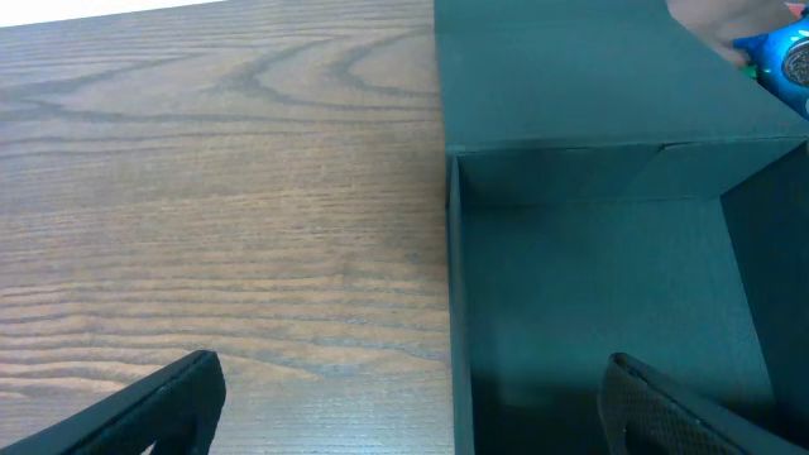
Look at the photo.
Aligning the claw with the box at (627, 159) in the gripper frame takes 13.4 cm right and 0.1 cm up.
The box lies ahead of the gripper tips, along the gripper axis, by 17.1 cm.
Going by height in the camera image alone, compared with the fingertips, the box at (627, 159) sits higher.
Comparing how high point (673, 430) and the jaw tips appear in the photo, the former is lower.
